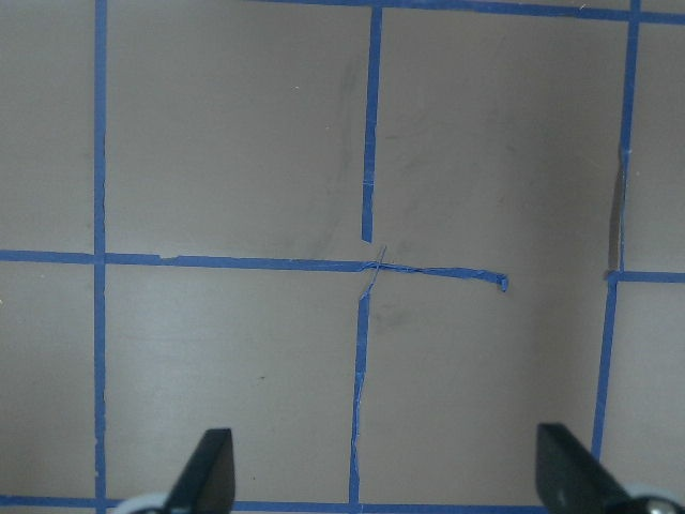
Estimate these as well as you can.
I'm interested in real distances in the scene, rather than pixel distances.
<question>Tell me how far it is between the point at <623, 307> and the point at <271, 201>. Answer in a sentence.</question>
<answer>From the point at <623, 307> to the point at <271, 201> it is 0.348 m.</answer>
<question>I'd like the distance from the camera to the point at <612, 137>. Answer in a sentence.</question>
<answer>In camera coordinates, the point at <612, 137> has a depth of 0.455 m.</answer>
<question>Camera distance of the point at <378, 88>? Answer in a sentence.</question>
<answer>By my estimate, the point at <378, 88> is 0.444 m from the camera.</answer>
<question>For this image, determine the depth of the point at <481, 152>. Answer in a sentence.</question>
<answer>By my estimate, the point at <481, 152> is 0.453 m from the camera.</answer>
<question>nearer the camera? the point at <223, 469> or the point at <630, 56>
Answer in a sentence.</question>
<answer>Of the point at <223, 469> and the point at <630, 56>, the lower depth value goes to the point at <223, 469>.</answer>
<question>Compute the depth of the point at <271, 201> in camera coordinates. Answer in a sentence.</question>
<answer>In this image, the depth of the point at <271, 201> is roughly 0.452 m.</answer>
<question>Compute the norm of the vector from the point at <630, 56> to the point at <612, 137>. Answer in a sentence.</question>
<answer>Taking depth into account, the point at <630, 56> and the point at <612, 137> are 0.074 m apart.</answer>
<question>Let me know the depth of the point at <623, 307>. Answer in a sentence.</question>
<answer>The depth at the point at <623, 307> is 0.473 m.</answer>
